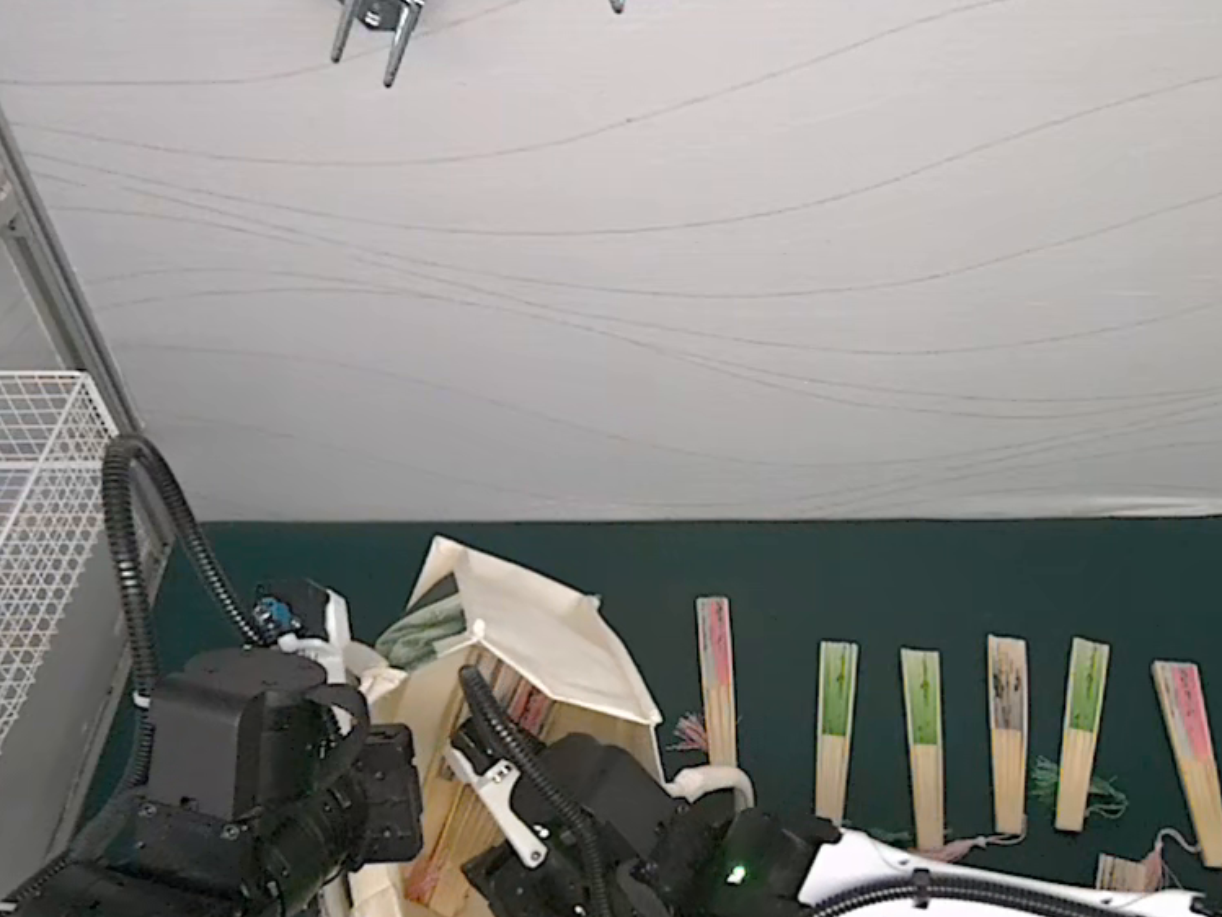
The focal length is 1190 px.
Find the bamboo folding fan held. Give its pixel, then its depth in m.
(836, 663), 1.124 m
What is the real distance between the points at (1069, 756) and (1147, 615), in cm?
21.7
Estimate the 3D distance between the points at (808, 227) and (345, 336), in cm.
42.6
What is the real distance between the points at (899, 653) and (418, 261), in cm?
55.9
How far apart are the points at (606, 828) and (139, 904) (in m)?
0.216
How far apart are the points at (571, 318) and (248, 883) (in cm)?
70.5
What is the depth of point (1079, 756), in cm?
105.0
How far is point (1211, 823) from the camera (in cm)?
101.5
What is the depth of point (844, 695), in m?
1.094
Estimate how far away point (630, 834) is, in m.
0.595
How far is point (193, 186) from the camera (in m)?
0.974
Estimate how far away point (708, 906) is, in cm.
58.9
